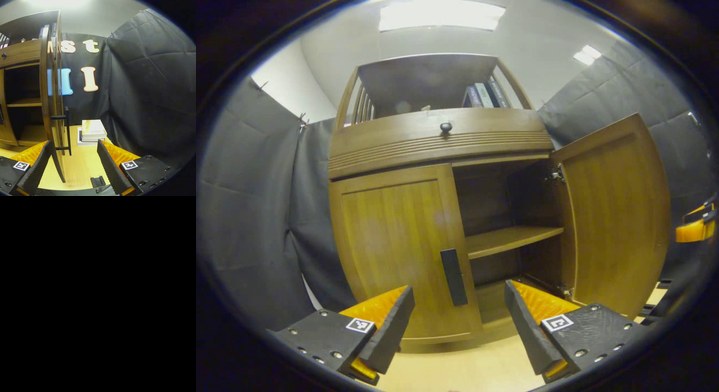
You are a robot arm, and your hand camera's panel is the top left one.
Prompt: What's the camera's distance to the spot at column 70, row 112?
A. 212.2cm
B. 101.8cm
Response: B

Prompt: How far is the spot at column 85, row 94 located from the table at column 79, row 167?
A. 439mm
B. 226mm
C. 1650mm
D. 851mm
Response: D

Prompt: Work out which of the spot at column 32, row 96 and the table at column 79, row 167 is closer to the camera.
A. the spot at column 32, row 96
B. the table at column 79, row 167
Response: B

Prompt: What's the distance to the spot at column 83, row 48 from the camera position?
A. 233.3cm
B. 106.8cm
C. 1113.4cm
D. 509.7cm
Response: B

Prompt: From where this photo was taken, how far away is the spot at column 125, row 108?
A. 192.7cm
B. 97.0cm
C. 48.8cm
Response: B

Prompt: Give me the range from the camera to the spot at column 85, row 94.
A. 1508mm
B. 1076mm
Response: B

